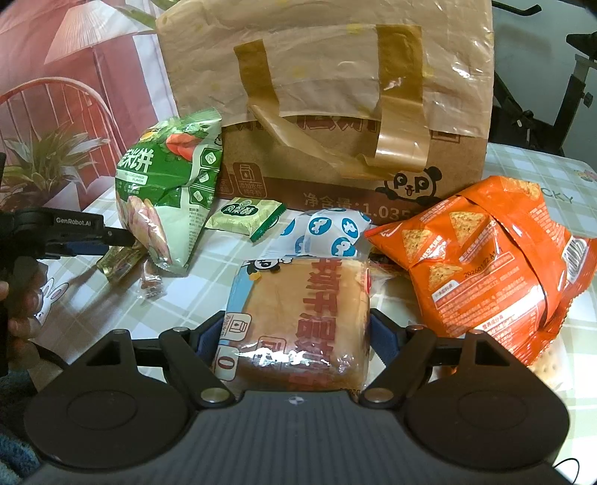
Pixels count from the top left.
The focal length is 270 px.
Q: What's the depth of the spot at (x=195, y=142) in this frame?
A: about 22.2 centimetres
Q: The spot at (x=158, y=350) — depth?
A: about 7.9 centimetres
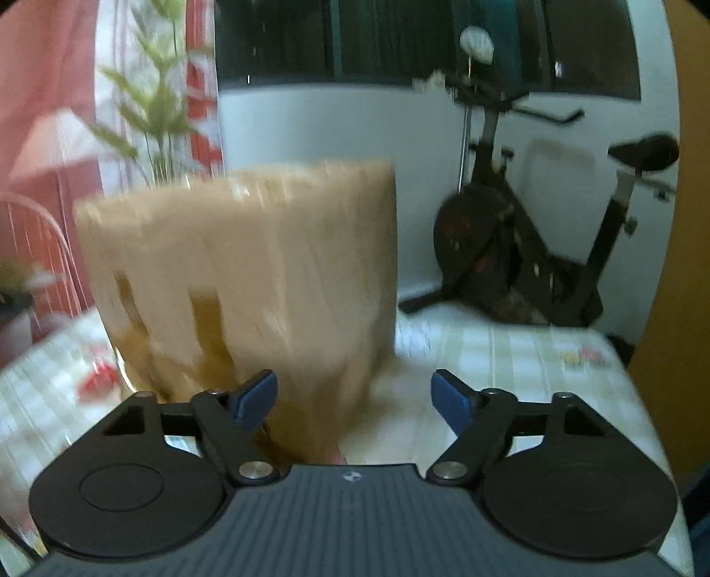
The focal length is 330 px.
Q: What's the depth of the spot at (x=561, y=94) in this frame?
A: about 93.1 centimetres
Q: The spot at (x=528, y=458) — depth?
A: about 5.4 centimetres
